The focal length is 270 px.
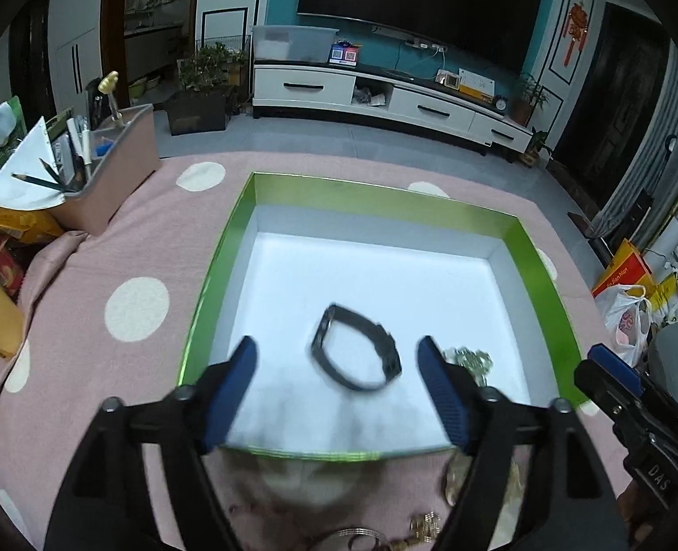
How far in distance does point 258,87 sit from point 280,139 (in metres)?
0.41

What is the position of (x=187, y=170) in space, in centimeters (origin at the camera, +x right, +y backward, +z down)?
(-21.5, -32.3, -14.8)

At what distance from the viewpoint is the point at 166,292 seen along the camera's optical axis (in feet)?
0.69

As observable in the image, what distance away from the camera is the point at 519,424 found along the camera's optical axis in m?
0.06

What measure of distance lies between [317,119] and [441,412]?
1797 mm

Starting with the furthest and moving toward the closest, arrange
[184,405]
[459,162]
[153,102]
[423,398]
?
[153,102], [459,162], [423,398], [184,405]

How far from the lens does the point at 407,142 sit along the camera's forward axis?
155.6 centimetres

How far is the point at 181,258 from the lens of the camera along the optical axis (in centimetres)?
23.6

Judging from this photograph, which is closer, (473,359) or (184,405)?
(184,405)

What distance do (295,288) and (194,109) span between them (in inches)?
61.16

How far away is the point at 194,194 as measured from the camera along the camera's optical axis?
0.30 m

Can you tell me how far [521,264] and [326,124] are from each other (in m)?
1.61

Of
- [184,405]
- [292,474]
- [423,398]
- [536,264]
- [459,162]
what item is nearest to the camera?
[184,405]

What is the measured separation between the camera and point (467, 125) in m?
1.51

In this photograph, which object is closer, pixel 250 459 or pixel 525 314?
pixel 250 459

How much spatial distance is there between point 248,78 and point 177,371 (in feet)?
5.97

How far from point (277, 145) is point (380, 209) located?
1.25m

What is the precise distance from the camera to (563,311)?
0.571 feet

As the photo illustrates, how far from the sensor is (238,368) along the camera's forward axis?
0.09m

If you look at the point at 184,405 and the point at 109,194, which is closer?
the point at 184,405

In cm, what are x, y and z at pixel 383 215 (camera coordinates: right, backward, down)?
(4.3, -25.1, -5.7)

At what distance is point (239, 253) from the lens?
20.5 centimetres

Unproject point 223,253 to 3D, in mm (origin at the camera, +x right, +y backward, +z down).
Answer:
(-75, -166, -14)
